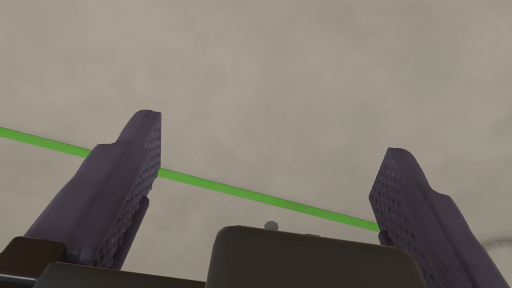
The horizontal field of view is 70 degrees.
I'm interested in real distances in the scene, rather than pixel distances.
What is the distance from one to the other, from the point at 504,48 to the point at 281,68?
813 mm

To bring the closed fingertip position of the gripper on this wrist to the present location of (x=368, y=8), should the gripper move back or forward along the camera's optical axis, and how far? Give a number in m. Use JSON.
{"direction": "forward", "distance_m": 1.111}

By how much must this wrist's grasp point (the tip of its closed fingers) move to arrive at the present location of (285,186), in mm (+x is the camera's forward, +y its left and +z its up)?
(1527, -131, -192)

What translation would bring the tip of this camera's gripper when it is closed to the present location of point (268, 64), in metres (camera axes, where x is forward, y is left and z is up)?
(1.229, -0.041, 0.309)

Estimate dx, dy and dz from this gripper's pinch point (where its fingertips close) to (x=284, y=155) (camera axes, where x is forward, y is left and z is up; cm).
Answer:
(143.9, -11.9, -4.5)

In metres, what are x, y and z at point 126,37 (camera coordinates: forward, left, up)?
(1.354, 0.483, 0.397)

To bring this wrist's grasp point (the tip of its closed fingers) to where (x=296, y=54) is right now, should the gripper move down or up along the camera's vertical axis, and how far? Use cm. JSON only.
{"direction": "up", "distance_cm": 34.2}

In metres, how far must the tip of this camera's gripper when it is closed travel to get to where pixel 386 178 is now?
0.049

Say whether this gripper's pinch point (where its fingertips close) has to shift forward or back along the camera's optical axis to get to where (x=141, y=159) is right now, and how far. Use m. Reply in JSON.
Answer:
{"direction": "back", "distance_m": 0.038}

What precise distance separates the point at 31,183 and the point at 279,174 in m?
1.183

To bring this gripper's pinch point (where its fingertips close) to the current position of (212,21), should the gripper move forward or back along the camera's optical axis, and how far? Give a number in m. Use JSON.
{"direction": "forward", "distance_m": 1.154}

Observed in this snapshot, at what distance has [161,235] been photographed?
1.880 m

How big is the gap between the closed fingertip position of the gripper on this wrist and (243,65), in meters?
1.273

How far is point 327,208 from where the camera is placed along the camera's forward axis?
5.723 feet

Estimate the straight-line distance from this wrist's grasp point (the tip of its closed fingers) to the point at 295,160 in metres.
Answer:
1.462

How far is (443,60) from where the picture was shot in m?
1.353

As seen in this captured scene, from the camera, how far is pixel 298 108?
1477 millimetres

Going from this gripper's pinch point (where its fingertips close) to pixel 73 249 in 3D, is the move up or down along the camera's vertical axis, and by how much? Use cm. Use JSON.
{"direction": "down", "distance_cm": 1.9}

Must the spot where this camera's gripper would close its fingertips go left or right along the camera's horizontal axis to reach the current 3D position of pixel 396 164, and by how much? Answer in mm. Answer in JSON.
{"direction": "right", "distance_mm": 49}

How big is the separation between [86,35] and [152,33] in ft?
0.822
